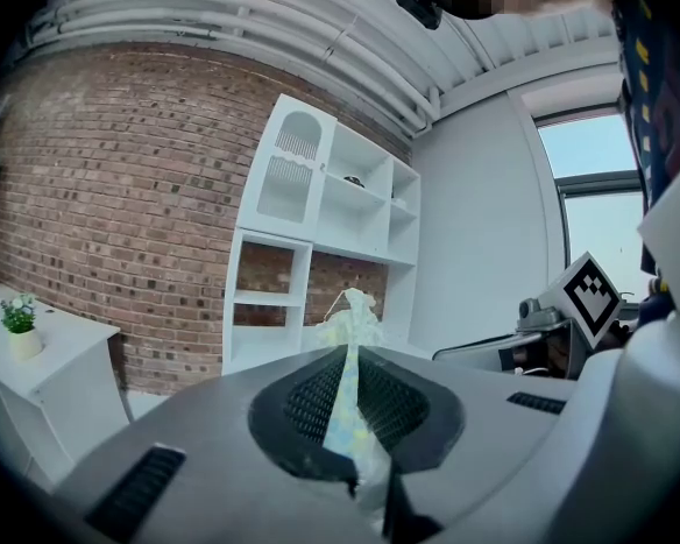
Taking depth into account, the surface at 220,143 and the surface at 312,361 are one hundred seventeen centimetres apart.
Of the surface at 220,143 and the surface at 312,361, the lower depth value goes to the surface at 312,361.
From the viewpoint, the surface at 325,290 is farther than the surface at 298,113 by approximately forty-nine centimetres.
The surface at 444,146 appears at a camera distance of one hundred twenty centimetres.
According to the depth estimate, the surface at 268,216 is sixty-one centimetres from the camera.
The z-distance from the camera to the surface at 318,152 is sixty-eight centimetres.
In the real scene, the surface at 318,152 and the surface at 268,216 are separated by thirty-seven centimetres, point to point.
